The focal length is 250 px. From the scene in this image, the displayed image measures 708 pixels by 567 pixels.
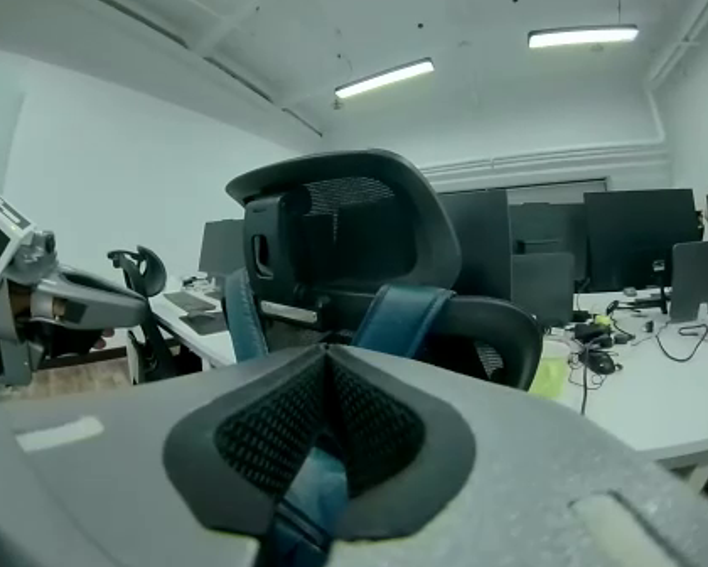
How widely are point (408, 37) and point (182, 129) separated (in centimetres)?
263.3

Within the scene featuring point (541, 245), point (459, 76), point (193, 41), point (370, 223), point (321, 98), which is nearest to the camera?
point (370, 223)

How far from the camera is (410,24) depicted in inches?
68.31

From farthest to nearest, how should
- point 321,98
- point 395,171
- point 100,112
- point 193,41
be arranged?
point 321,98
point 193,41
point 100,112
point 395,171

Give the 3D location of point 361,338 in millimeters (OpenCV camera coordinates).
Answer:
(7, 52, 247)

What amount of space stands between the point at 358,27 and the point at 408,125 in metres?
1.590

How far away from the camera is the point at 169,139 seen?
1.819 metres

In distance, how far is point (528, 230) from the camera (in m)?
0.844

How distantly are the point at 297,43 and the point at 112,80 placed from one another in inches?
78.12

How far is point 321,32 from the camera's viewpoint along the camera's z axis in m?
1.855

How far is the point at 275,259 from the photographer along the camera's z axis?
24.7 centimetres

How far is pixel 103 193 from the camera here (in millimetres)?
1416

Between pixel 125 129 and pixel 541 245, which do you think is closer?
pixel 541 245

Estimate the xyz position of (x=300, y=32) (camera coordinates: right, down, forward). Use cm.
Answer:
(-51.4, -260.4, 183.0)

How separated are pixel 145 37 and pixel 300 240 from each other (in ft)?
10.547

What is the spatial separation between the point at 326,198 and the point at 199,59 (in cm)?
328.7

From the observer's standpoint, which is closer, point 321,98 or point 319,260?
point 319,260

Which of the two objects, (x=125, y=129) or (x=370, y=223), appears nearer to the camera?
(x=370, y=223)

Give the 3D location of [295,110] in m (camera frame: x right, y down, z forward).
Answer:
(-0.882, -2.663, 3.289)

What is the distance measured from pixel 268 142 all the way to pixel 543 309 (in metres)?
3.453

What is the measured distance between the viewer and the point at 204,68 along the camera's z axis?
6.303 ft

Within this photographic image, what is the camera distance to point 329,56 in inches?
87.34

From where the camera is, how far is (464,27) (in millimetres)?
1703
